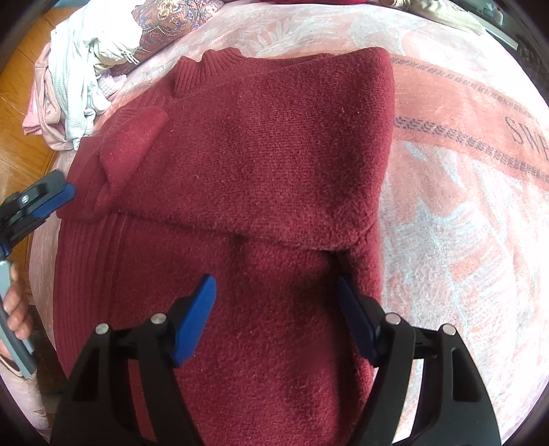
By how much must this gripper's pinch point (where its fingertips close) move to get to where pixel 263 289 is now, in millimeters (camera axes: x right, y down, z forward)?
(-9, 2, -8)

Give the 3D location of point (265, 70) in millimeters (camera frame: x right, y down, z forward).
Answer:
(-12, -164, 179)

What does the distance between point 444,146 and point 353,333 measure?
0.156 metres

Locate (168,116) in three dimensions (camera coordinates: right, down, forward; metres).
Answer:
(-0.126, -0.128, 0.200)

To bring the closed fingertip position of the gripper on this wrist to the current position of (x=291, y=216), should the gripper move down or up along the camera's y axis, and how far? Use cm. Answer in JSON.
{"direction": "up", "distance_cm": 4.2}

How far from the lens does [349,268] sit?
0.109m

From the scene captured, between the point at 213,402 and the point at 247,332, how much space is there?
0.071 m

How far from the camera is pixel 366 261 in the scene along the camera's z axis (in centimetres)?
10.5

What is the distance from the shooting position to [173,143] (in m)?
0.181

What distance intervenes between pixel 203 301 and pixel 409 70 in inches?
10.97

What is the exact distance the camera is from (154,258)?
0.505ft

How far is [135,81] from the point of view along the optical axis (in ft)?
1.049

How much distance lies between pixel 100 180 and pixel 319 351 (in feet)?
0.918

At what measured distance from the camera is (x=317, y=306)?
0.364 ft

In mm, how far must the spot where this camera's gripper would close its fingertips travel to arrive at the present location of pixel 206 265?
51

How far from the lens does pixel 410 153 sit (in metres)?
0.127

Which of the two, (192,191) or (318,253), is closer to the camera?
(318,253)

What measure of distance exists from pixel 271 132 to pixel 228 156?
1.51 inches

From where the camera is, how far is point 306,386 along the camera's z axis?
0.097 metres

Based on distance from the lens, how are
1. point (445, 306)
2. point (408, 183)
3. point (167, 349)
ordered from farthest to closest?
point (408, 183)
point (445, 306)
point (167, 349)

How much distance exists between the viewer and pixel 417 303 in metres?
0.104

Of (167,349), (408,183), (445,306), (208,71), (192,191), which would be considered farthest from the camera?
(208,71)

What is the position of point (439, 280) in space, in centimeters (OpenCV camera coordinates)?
(10.5, 3.6, 10.3)

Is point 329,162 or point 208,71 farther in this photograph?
point 208,71

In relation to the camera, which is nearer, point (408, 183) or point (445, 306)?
point (445, 306)

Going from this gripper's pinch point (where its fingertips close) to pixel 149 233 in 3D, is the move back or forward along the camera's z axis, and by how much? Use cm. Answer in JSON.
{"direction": "forward", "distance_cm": 3.3}

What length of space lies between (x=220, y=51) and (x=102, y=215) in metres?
0.254
